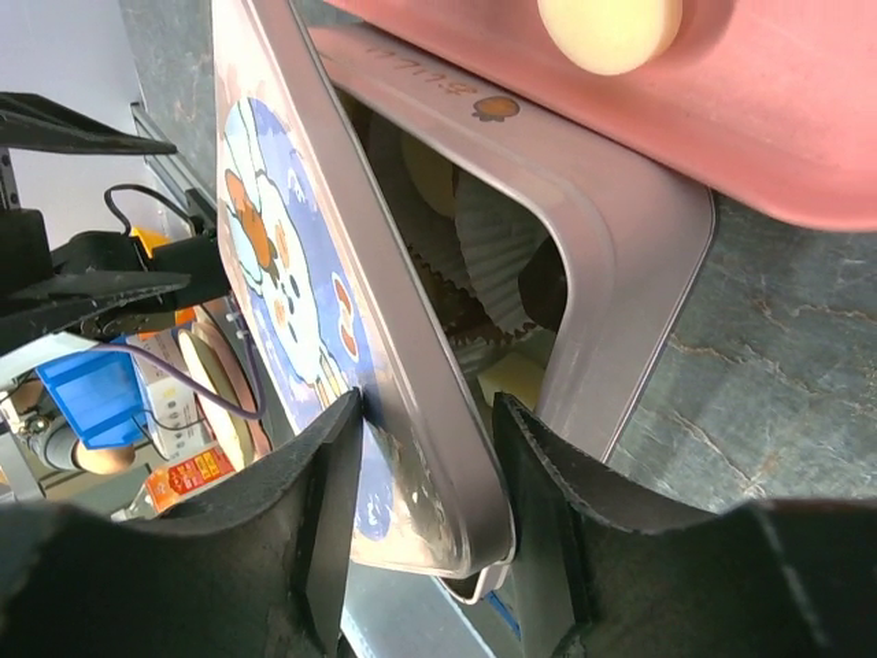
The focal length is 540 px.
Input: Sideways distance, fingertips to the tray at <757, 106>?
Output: 7.4 cm to the right
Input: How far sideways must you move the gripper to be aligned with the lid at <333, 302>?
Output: 2.6 cm to the left
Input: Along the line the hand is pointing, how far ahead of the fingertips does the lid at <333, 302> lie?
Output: Approximately 2.1 cm
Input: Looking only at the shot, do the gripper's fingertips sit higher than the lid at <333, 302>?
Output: No
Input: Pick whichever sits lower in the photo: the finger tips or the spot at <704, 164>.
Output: The finger tips
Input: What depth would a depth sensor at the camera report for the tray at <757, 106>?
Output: Approximately 11.8 cm
